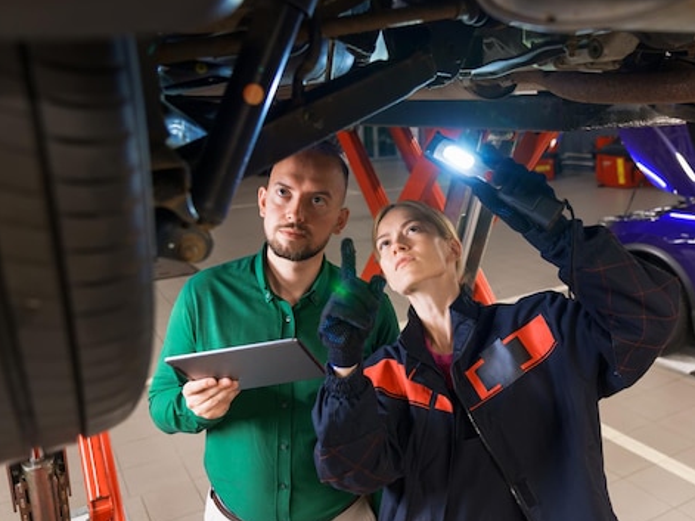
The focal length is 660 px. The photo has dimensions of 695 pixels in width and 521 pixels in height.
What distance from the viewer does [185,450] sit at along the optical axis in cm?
277

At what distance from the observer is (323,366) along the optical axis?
1244 millimetres

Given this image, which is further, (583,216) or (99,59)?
(583,216)

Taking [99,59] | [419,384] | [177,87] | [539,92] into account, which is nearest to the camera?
[99,59]

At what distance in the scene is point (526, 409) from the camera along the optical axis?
122cm

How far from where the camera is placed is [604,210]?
759cm

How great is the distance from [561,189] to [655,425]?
274 inches

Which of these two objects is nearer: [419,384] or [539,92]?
[419,384]

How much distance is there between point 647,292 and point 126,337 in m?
0.93

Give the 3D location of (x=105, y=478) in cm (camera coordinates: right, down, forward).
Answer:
(-64, 58, 177)

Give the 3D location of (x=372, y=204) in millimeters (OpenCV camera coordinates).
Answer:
(118, -263, 3061)

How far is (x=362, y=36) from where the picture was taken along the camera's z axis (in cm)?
103

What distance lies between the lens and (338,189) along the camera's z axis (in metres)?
1.37

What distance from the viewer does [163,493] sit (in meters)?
2.48

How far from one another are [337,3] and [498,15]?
0.36m

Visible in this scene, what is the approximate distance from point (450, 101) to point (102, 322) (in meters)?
1.38

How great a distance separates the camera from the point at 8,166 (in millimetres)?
397

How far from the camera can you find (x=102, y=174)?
1.40ft

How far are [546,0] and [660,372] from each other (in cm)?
333

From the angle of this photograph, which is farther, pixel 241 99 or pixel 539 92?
pixel 539 92

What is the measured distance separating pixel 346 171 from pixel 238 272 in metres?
0.32

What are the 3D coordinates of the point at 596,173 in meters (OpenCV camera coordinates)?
(3.79, -1.32, 9.85)

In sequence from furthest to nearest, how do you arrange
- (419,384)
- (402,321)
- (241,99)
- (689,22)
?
(402,321)
(419,384)
(241,99)
(689,22)
